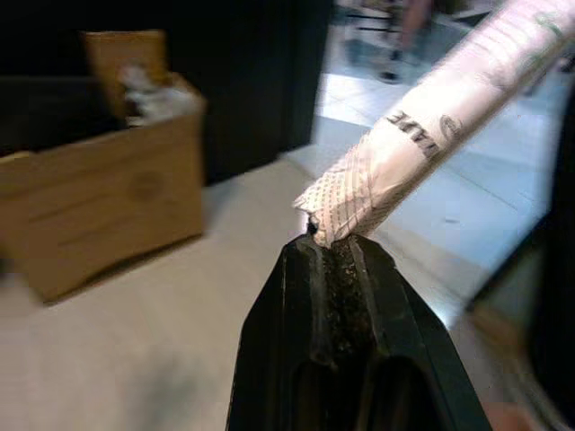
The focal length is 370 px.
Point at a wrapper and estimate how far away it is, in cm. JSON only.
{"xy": [439, 117], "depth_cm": 9.3}
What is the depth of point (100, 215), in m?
0.763
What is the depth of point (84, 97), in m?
0.713
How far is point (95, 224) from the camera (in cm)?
76.9
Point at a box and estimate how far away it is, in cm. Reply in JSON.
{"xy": [99, 197], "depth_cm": 74.6}
